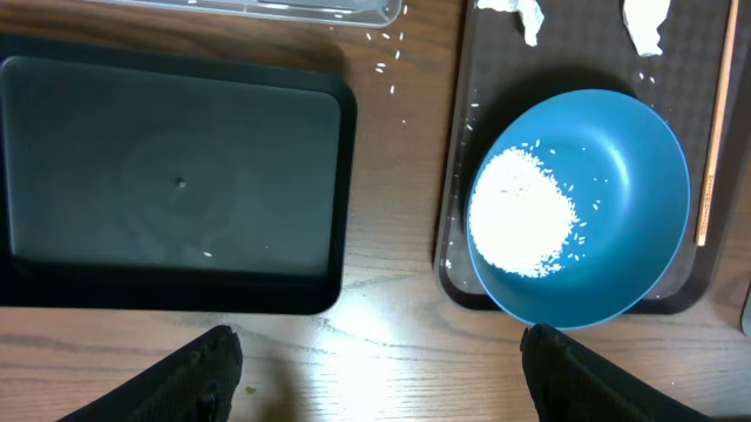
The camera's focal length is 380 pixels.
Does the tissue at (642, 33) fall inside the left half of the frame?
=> No.
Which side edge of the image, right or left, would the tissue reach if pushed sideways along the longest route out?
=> Left.
